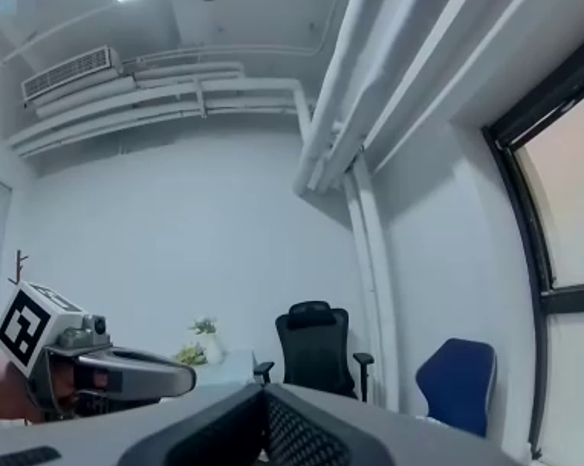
The image puts the blue chair at x=459, y=385 at a depth of 2.2 feet.
The spot at pixel x=164, y=260 has a depth from the camera of 5.3 feet.
From where the picture was taken, the spot at pixel x=173, y=251 is about 5.4 feet away.
The spot at pixel x=60, y=321 has a depth from the camera of 0.5 feet.
